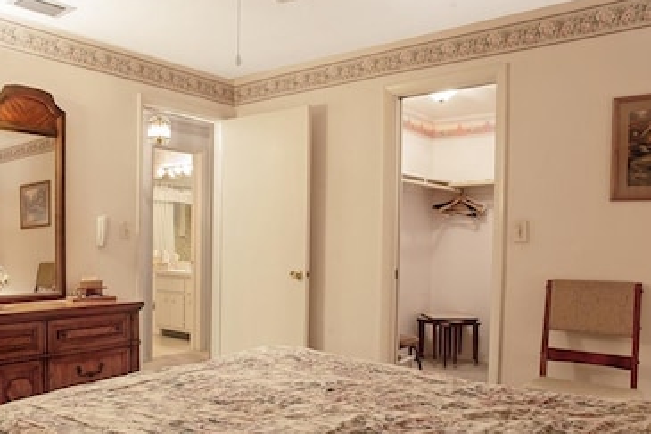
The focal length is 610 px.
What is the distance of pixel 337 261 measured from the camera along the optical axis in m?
4.41

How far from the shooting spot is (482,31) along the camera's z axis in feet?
12.9

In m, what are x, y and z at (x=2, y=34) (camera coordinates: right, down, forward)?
(-1.84, -1.04, 3.35)

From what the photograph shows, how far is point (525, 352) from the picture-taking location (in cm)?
369

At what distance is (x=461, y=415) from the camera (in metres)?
1.77

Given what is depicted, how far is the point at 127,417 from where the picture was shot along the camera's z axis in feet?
5.08

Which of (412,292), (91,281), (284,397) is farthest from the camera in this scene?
(412,292)

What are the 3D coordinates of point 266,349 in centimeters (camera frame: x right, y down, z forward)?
(-26, 58, 261)

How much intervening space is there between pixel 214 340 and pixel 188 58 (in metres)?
2.16

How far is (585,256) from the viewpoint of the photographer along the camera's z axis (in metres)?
3.57

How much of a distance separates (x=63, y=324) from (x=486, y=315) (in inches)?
165

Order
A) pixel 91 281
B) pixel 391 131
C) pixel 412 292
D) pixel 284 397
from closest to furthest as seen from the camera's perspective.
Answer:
pixel 284 397, pixel 91 281, pixel 391 131, pixel 412 292

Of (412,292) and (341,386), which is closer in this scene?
(341,386)

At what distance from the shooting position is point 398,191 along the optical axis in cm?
427

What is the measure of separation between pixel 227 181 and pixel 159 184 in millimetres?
2667

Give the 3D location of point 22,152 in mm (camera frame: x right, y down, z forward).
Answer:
(-1781, -384, 3407)

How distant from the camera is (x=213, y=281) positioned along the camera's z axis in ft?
16.2

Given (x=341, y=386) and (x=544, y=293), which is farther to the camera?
(x=544, y=293)

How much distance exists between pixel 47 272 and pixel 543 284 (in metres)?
2.89

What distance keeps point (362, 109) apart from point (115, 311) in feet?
7.14

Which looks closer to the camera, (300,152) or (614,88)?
(614,88)

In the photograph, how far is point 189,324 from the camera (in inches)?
245

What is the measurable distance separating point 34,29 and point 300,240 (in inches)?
86.0
